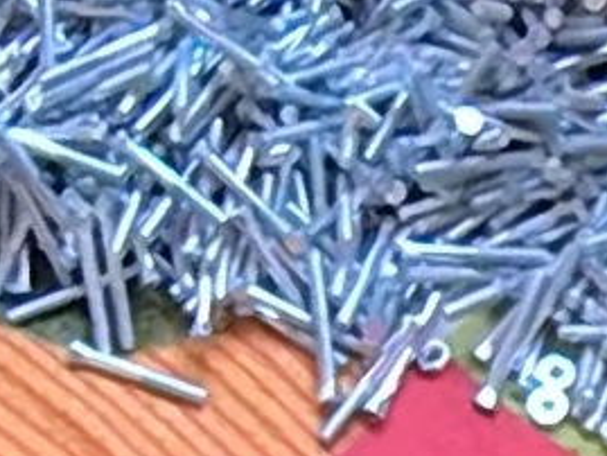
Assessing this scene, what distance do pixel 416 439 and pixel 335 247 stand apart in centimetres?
8.1

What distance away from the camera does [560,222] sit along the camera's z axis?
0.531 m

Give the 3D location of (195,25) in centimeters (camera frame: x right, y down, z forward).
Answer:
(-4.4, -8.2, 54.5)

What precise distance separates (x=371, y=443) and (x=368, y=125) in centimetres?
13.0

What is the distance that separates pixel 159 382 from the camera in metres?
0.518

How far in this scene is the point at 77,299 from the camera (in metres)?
0.542

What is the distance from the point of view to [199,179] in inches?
20.87

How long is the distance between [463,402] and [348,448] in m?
0.048

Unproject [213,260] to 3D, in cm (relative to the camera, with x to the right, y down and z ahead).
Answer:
(-3.5, 1.3, 52.3)

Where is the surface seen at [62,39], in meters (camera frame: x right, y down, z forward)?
(-0.099, -0.077, 0.551)

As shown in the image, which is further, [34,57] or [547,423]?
[34,57]

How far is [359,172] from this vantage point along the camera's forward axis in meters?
0.531

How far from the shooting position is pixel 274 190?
53.5 cm

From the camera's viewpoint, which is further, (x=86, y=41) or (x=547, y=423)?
(x=86, y=41)

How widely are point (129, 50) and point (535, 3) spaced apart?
6.64 inches

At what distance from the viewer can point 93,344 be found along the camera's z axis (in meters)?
0.531

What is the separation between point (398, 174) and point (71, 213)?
5.23 inches

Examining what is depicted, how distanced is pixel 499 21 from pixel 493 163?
0.062 metres

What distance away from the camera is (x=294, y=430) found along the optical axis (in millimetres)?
503

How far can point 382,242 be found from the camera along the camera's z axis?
531 mm
